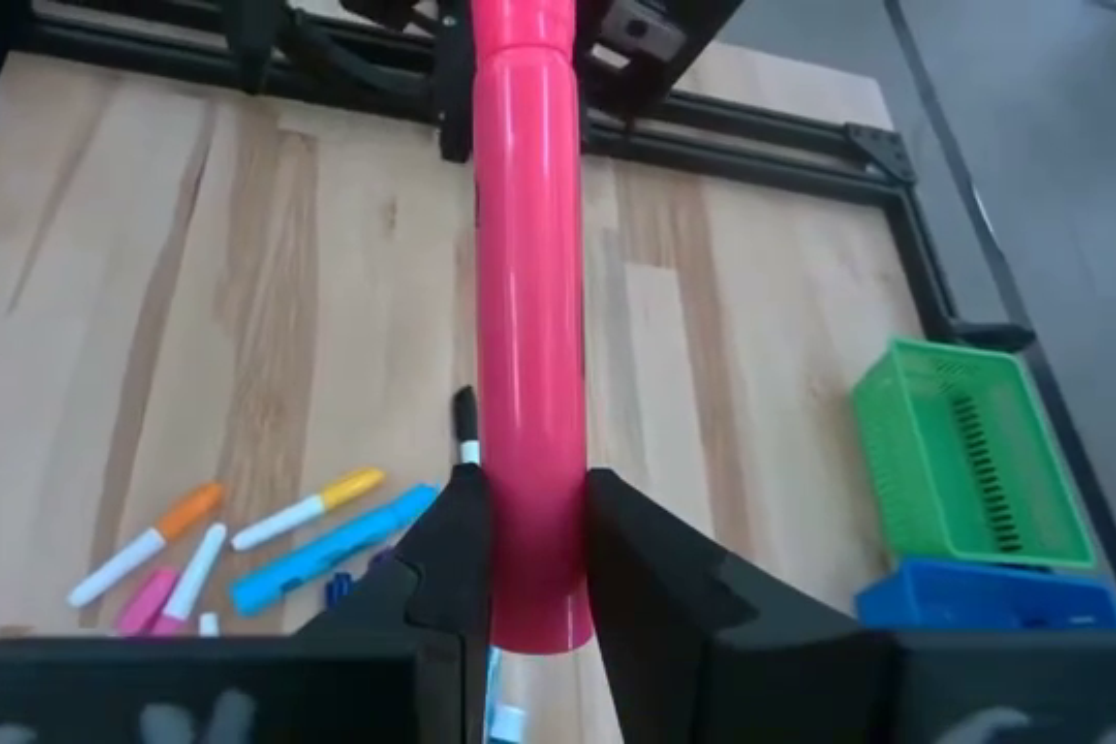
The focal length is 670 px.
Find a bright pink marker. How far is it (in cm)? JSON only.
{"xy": [525, 102], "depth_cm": 10.3}
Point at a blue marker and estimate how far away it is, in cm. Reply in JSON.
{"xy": [259, 590], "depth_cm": 34.1}
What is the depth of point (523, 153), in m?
0.102
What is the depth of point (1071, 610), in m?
0.425
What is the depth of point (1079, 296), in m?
2.028
